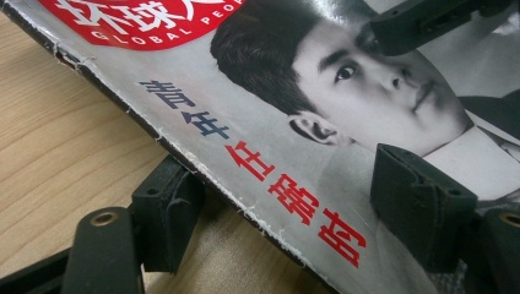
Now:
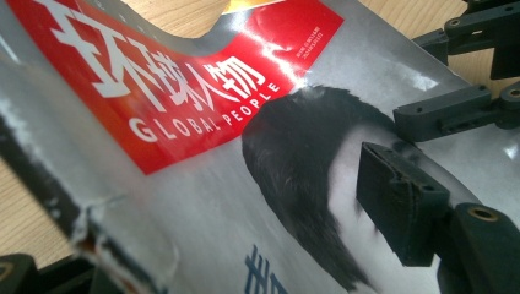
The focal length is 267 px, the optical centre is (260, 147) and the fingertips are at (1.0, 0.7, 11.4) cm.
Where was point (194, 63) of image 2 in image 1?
out of view
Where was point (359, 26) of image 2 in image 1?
out of view
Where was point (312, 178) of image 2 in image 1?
[281, 48]
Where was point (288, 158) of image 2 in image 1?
[261, 36]
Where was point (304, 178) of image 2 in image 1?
[274, 48]
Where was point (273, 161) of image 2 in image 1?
[245, 40]
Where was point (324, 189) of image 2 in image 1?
[291, 55]
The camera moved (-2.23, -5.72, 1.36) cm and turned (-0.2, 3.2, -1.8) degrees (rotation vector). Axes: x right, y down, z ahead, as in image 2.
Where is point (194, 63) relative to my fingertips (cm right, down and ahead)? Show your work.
In image 1: out of view, so can't triangulate
Depth ≈ 13.3 cm
Right of the camera = (x − centre x) × depth ÷ focal length = (194 − 260) × 13.3 ÷ 267 = -3.3 cm
Down from the camera = (y − centre y) × depth ÷ focal length = (63 − 147) × 13.3 ÷ 267 = -4.2 cm
From the fingertips = (right, down, depth) − fingertips = (-3.3, -4.2, 13.3) − (1.0, 0.7, 11.4) = (-4.3, -4.9, 1.9) cm
Between the fingers? no
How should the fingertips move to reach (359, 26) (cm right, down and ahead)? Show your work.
In image 1: out of view, so can't triangulate
Depth ≈ 14.8 cm
Right of the camera = (x − centre x) × depth ÷ focal length = (359 − 260) × 14.8 ÷ 267 = 5.5 cm
Down from the camera = (y − centre y) × depth ÷ focal length = (26 − 147) × 14.8 ÷ 267 = -6.7 cm
From the fingertips = (right, down, depth) − fingertips = (5.5, -6.7, 14.8) − (1.0, 0.7, 11.4) = (4.5, -7.4, 3.4) cm
Between the fingers? no
